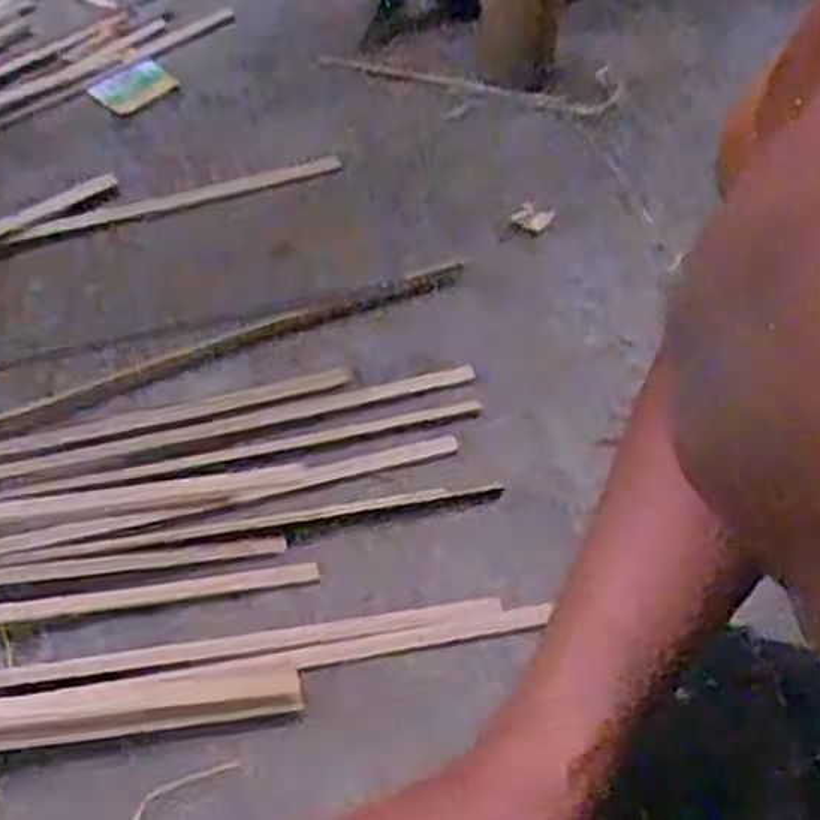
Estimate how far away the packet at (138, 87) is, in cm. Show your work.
Endpoints: (100, 104), (164, 68)
Actual size ≈ 6.1 cm
Size in pixels = sqrt((164 - 100)^2 + (104 - 68)^2) = 73 px
Focal length ≈ 1050 px
Distance from the camera = focal length * actual size / size in pixels = 1050 * 6.1 / 73 = 87.7 cm
